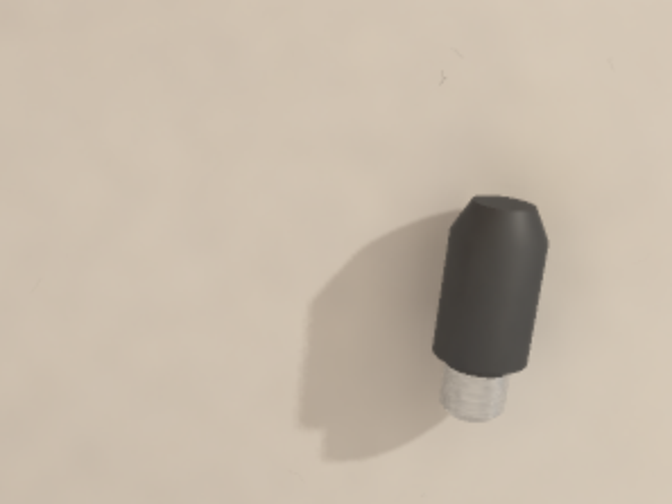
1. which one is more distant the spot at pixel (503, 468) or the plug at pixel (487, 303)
spot at pixel (503, 468)
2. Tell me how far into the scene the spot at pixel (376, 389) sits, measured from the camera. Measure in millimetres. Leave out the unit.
239
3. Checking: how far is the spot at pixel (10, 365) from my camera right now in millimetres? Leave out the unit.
252
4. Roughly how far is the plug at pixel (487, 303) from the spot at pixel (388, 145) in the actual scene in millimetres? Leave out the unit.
43
